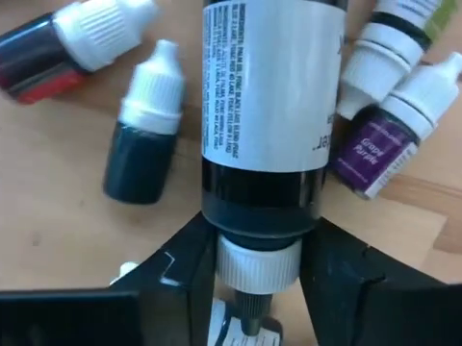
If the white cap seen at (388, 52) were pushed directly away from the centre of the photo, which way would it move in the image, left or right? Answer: Right.
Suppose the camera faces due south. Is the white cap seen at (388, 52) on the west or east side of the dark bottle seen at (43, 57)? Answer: West.
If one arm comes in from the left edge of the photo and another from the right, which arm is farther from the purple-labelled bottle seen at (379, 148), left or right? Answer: Left.
